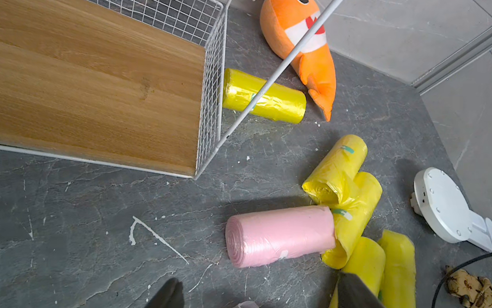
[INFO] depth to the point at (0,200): 22.6 cm
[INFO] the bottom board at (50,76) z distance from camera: 27.4 cm
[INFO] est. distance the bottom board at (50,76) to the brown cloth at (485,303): 69.7 cm
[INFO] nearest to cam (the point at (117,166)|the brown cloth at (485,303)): the point at (117,166)
